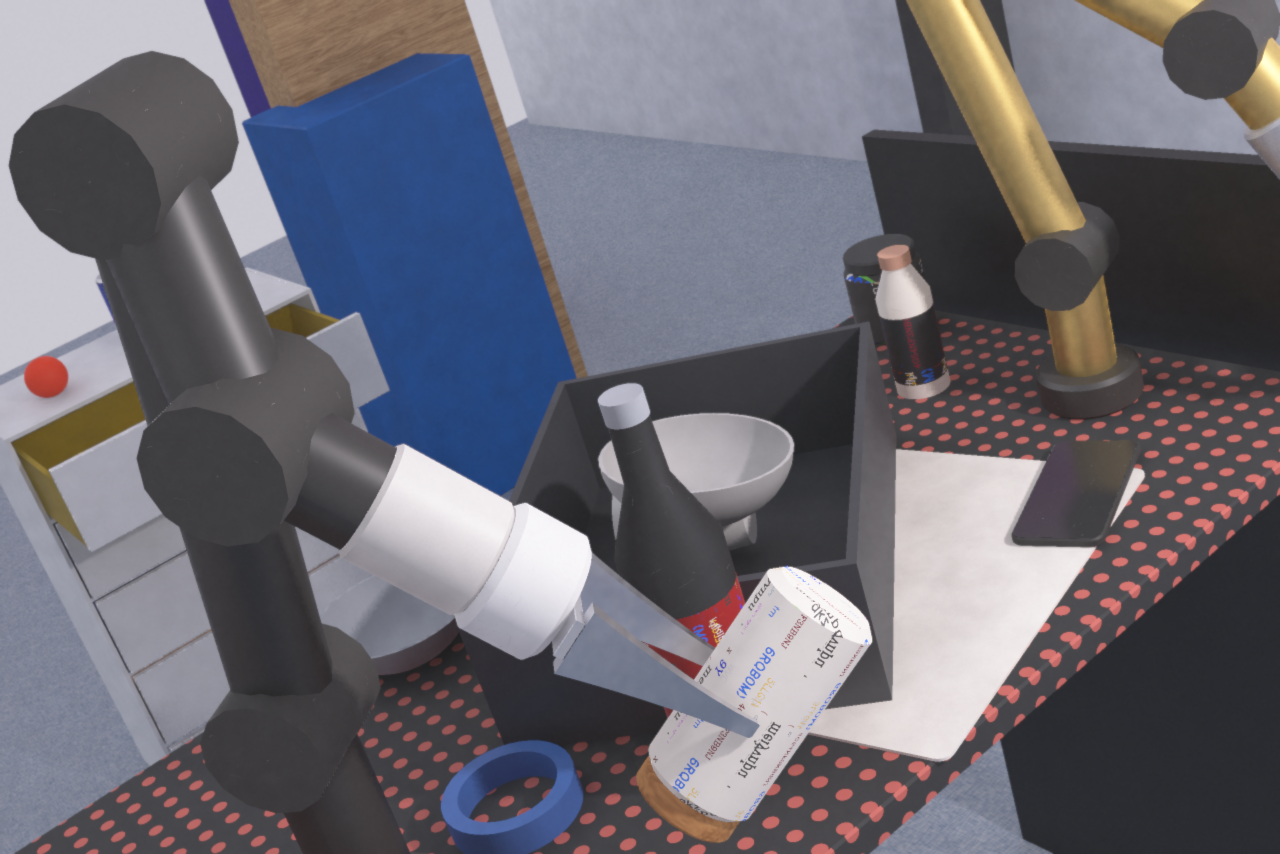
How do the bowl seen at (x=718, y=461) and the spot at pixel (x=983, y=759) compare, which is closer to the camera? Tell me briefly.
Should be the bowl seen at (x=718, y=461).
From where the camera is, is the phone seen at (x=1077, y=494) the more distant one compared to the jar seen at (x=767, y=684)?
yes
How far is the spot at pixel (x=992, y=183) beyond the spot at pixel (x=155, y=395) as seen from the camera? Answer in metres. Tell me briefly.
Around 0.78 m deeper.
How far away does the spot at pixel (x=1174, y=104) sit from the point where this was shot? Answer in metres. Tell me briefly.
Around 3.84 m.
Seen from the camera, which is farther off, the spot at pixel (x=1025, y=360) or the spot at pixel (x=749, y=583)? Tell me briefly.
It's the spot at pixel (x=1025, y=360).
